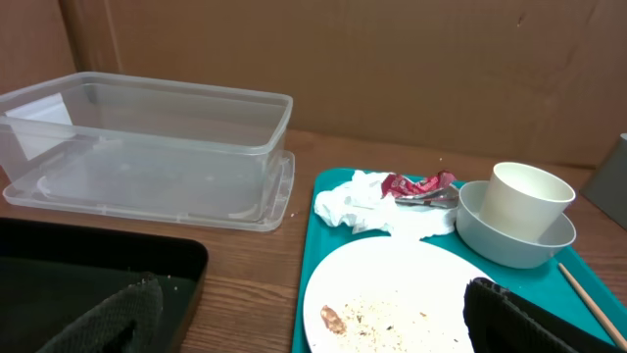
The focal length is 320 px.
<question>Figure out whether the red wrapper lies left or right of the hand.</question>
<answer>right</answer>
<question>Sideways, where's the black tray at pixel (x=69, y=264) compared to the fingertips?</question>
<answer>22.3 cm left</answer>
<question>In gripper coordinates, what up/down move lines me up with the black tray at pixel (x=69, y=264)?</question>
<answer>12.5 cm down</answer>
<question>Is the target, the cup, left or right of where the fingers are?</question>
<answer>right</answer>
